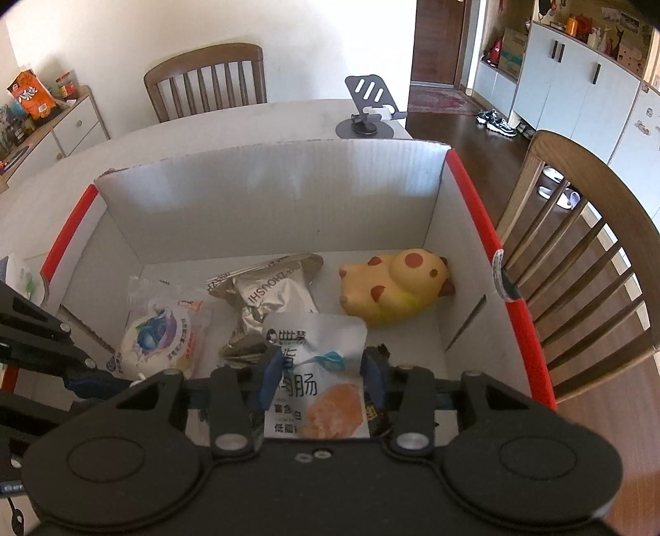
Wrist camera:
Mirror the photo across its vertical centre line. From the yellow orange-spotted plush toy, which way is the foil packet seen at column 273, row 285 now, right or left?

Right

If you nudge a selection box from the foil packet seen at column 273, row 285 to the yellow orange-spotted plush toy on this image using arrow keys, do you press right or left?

Right

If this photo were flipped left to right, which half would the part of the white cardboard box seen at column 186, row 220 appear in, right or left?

Right

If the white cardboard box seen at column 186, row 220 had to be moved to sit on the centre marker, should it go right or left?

Right

